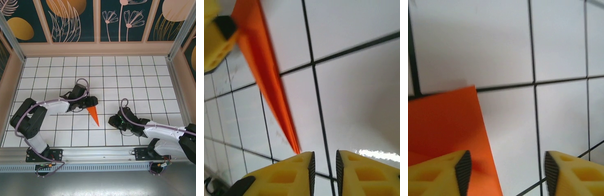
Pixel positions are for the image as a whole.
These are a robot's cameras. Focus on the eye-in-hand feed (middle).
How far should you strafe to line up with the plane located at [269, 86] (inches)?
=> 2.5 inches left
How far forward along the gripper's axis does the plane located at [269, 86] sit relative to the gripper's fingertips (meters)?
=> 0.103 meters
